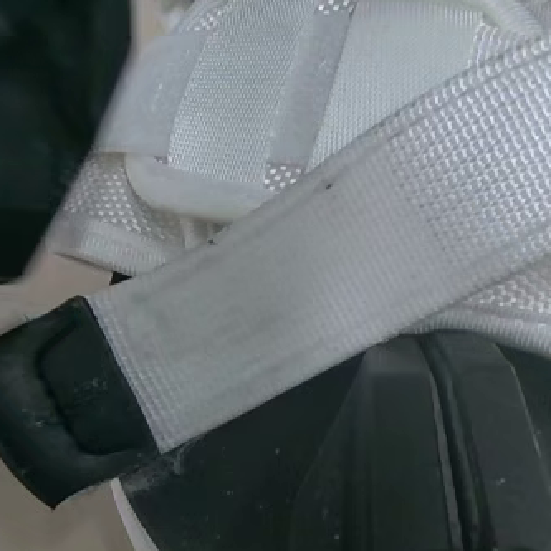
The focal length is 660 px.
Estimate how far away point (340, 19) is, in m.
0.102
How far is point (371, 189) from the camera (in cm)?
7.8
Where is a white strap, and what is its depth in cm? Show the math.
Pixel: (543, 146)
Endpoints: (353, 145), (436, 312)
Size in pixels = sqrt((436 - 353)**2 + (312 - 145)**2) = 186 px
True size ~ 2.2 cm
Depth = focal length * true size / size in pixels = 660 * 2.2 / 186 = 7.8 cm
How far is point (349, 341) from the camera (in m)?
0.081
